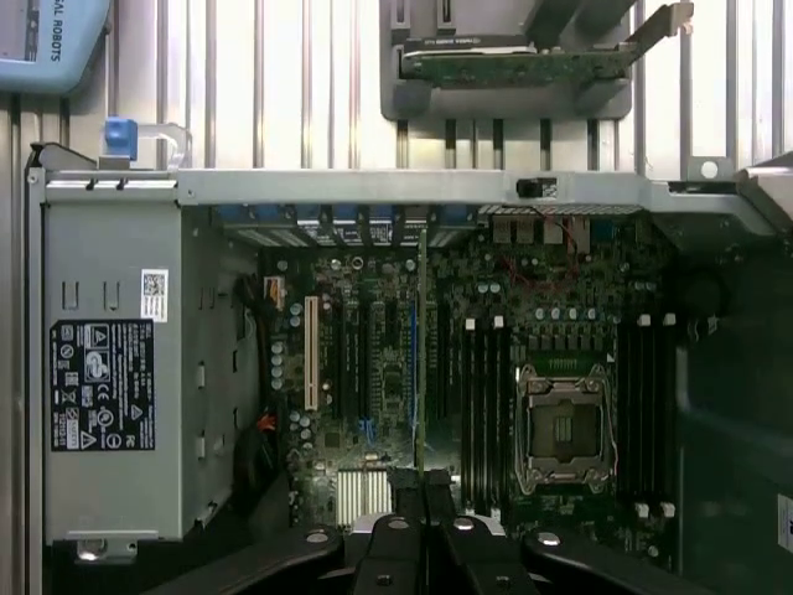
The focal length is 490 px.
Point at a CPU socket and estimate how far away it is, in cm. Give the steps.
Location: (563, 414)
Endpoints: (563, 379), (565, 483)
Size in pixels = √((565 − 563)² + (483 − 379)²) = 104 px
Real size ≈ 8.2 cm
Depth = focal length × real size ÷ size in pixels = 490 × 8.2 ÷ 104 = 38.6 cm
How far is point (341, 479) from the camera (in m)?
0.375
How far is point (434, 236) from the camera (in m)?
0.317
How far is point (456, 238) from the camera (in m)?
0.330
